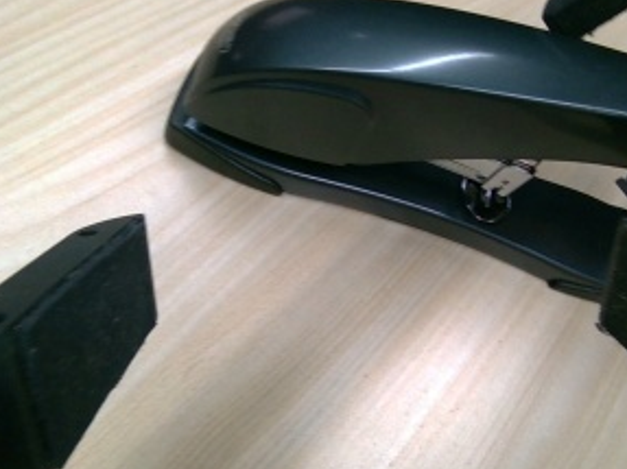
[request] From the viewpoint of this shot, is the spot at pixel x=55, y=230 under 10 cm away?
[reply] No
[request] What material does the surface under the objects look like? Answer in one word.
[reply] Wood
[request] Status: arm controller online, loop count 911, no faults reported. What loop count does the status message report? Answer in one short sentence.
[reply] The loop count is 911.
[request] Please compare the spot at pixel x=512, y=243 and the stapler at x=429, y=70 and say which is nearer to the camera.
[reply] stapler at x=429, y=70
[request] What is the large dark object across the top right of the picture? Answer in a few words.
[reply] A dark stapler
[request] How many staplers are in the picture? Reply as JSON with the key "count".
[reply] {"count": 1}
